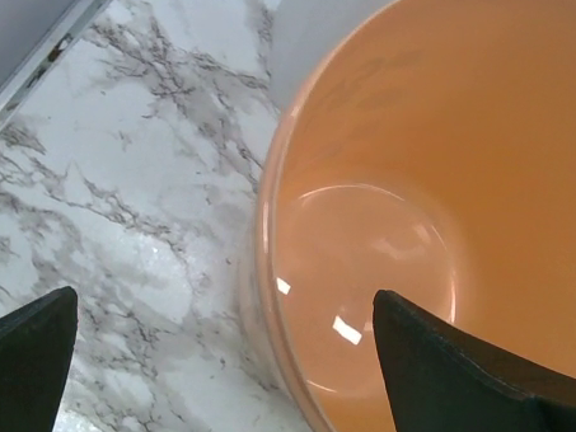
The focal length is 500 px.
Query: What's the approach distance from the fingertips to the orange bucket located at column 472, row 182?
Result: ~17.8 cm
Query: Side offset from my fingertips to the orange bucket located at column 472, row 182?
Result: 16.9 cm to the right
